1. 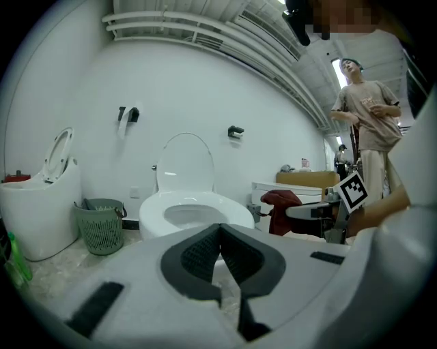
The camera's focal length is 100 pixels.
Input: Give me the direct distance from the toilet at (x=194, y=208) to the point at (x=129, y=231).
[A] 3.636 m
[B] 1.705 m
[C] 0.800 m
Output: [C] 0.800 m
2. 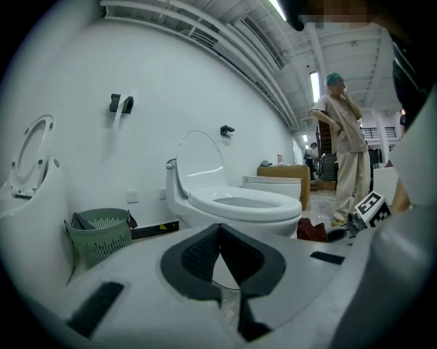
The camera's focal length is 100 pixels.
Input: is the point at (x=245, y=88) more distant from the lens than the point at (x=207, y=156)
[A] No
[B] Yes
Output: [B] Yes
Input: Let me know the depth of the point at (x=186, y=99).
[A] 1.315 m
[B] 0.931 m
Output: [B] 0.931 m
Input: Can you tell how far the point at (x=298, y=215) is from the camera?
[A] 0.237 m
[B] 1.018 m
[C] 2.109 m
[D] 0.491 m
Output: [A] 0.237 m
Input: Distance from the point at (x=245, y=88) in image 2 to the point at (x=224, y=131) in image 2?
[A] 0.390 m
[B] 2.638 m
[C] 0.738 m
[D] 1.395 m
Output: [D] 1.395 m
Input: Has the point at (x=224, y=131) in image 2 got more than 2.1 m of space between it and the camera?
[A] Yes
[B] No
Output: [B] No
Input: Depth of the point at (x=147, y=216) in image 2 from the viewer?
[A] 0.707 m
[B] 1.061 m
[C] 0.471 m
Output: [A] 0.707 m
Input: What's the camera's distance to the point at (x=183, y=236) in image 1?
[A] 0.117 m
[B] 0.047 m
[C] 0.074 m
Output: [C] 0.074 m
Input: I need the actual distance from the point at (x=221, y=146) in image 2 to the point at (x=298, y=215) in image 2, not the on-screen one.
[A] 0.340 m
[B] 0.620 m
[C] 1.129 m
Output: [C] 1.129 m
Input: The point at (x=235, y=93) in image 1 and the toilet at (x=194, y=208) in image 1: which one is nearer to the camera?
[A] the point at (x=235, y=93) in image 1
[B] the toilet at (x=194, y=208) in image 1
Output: [B] the toilet at (x=194, y=208) in image 1
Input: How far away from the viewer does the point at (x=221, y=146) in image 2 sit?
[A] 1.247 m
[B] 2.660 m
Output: [A] 1.247 m
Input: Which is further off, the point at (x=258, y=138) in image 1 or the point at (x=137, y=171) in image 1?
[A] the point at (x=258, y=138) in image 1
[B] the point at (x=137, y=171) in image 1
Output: [A] the point at (x=258, y=138) in image 1
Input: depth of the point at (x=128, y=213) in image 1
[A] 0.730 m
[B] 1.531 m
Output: [A] 0.730 m
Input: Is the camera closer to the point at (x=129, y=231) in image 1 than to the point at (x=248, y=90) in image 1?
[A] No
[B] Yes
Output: [B] Yes
